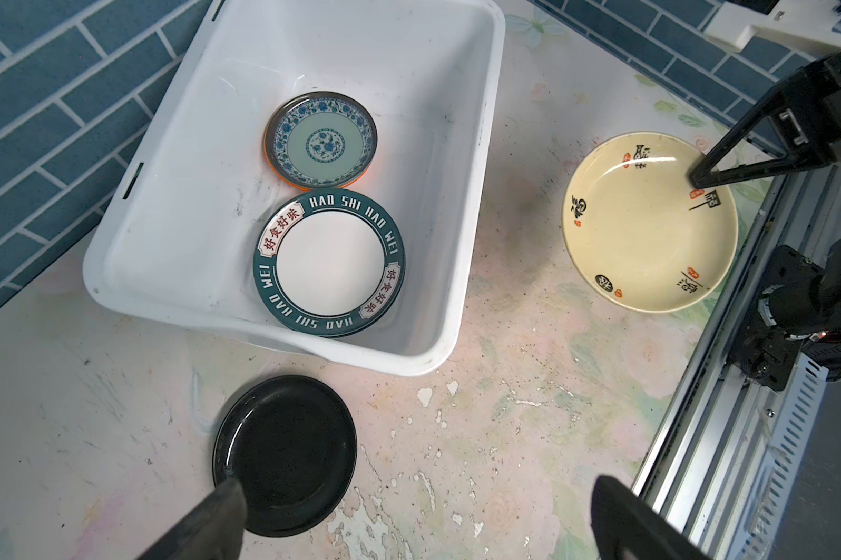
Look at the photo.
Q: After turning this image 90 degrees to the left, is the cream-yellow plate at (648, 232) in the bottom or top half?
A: top
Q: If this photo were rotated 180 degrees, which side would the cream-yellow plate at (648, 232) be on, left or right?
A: left
